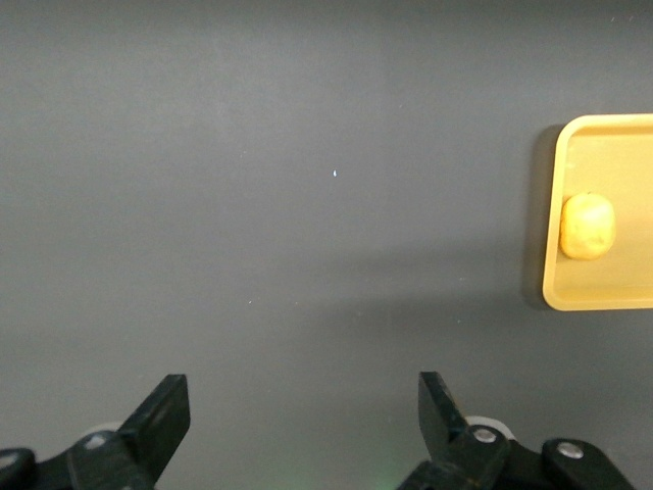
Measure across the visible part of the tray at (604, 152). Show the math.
True size: about 26.5 cm
Edges: (597, 115), (597, 308)
Apparent size = 308 - 115 = 193 px
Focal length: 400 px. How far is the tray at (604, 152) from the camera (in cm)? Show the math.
Distance from the camera = focal length * true size / apparent size = 400 * 26.5 / 193 = 54.9 cm
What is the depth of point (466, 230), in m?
0.555
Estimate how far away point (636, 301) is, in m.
0.559
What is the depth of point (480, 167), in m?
0.537
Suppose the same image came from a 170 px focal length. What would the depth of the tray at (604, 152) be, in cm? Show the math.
Distance from the camera = focal length * true size / apparent size = 170 * 26.5 / 193 = 23.3 cm
